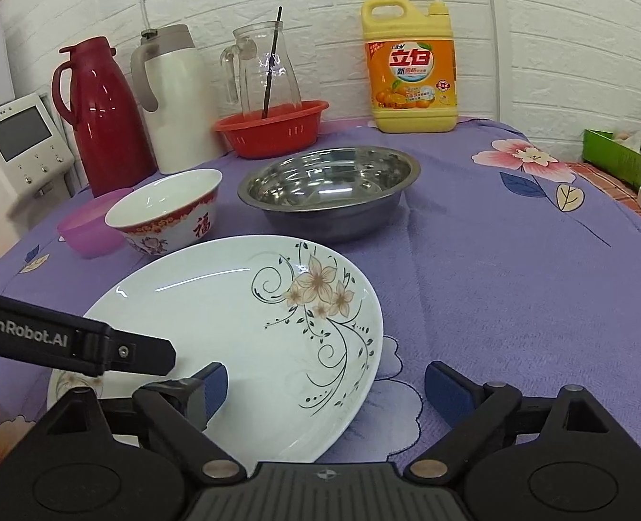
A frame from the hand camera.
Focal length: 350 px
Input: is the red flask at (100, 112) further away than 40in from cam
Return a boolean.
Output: False
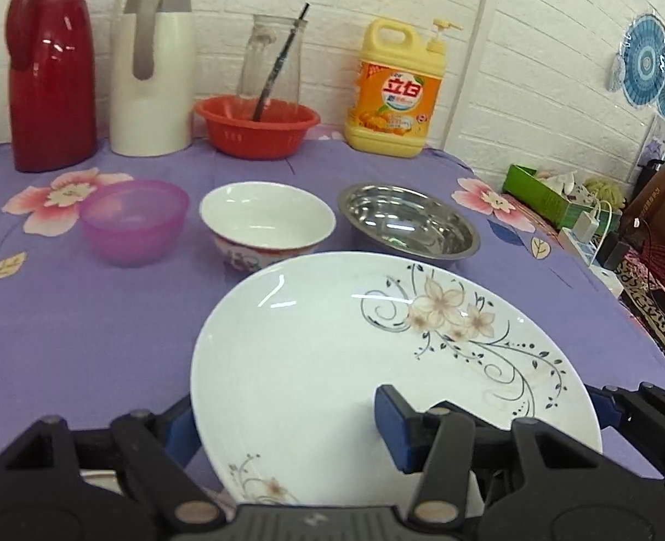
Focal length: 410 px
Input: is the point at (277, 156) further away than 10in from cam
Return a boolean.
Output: True
